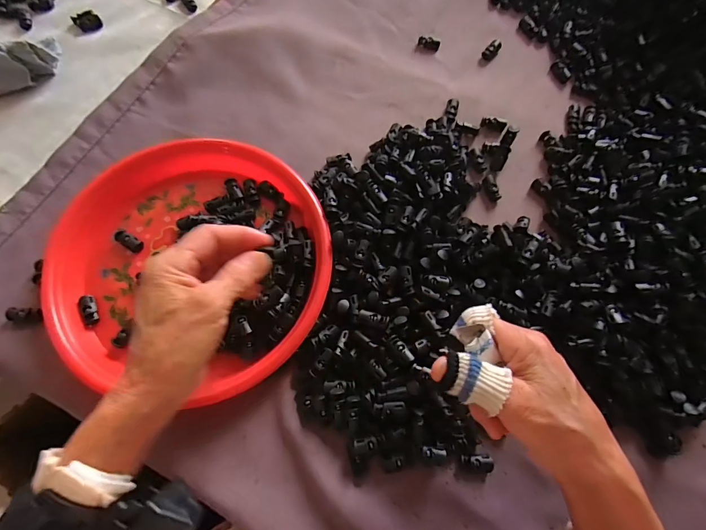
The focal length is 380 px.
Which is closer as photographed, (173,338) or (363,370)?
(173,338)

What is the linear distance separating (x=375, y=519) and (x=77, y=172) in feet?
1.477

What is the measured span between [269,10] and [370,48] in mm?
138

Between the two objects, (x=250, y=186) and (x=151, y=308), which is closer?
(x=151, y=308)

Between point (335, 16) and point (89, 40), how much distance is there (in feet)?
1.000

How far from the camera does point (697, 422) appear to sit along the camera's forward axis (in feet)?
1.083

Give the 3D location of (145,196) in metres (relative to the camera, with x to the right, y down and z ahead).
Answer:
(-0.217, -0.072, 0.397)

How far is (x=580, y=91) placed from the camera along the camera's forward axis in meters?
0.456

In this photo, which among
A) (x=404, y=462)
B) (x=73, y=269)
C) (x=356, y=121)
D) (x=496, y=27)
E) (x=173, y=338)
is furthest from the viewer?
(x=496, y=27)

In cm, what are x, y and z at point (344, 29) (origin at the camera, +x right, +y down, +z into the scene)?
(-1.1, -29.4, 47.2)

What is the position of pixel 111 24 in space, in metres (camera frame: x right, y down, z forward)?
(-0.305, -0.304, 0.479)

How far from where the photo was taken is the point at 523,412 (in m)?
0.217

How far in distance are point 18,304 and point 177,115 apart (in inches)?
9.93

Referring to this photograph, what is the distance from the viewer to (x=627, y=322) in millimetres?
322

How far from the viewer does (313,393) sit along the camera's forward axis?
333 mm

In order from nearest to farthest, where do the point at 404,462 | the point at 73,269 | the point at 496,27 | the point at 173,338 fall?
1. the point at 173,338
2. the point at 404,462
3. the point at 73,269
4. the point at 496,27

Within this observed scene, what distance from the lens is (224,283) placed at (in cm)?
24.3

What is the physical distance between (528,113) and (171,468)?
0.516 m

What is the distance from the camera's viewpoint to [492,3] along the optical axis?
1.654 ft

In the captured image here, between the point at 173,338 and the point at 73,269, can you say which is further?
the point at 73,269

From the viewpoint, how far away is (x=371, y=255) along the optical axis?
1.193 ft

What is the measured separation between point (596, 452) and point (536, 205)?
0.869ft

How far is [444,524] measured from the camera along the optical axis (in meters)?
0.314
